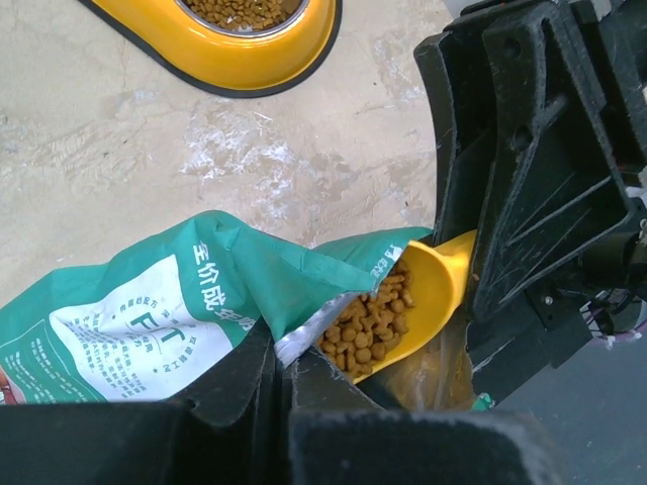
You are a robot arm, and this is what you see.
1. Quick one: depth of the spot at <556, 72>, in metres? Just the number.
0.162
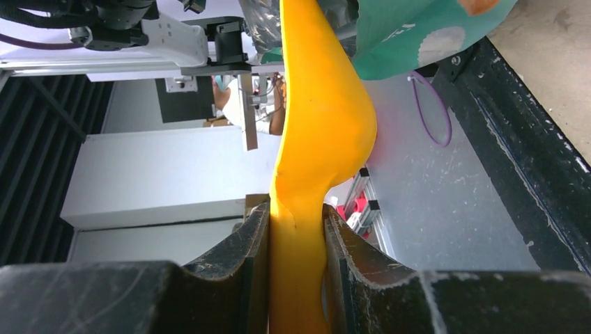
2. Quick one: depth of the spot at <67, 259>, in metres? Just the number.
2.548
